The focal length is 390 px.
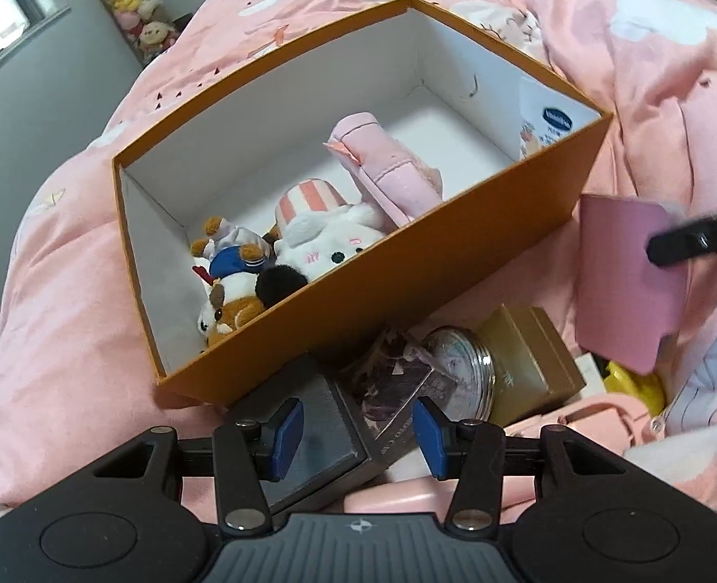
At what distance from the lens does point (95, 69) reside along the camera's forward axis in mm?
1341

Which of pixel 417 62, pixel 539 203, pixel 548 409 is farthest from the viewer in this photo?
pixel 417 62

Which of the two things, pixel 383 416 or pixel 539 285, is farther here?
pixel 539 285

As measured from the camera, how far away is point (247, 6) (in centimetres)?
72.0

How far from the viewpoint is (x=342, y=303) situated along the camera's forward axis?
19.5 cm

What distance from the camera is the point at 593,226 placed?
0.209 m

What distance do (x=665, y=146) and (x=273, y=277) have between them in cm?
31.4

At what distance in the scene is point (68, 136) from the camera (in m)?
1.215

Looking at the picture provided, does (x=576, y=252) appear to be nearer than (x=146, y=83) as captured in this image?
Yes

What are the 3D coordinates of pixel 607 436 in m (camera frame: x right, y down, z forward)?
(0.138, 0.078, 0.170)

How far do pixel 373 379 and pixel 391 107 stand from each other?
0.923ft

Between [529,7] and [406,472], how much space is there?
24.00 inches

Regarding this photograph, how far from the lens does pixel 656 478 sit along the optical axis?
55 mm

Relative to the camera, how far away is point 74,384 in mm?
173

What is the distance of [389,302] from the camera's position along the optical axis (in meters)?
0.223

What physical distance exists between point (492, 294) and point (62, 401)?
0.290 meters

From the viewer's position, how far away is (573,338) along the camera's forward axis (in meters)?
0.239

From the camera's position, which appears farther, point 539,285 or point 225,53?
point 225,53

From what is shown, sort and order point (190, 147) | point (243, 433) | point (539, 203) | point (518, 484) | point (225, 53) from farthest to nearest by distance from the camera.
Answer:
point (225, 53), point (190, 147), point (539, 203), point (518, 484), point (243, 433)

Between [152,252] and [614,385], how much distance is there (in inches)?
12.69

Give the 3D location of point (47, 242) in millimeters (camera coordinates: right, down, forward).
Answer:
(-298, -53, 281)

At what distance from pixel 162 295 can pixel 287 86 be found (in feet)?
0.678

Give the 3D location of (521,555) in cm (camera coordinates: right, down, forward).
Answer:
(2.5, 3.9, 4.4)
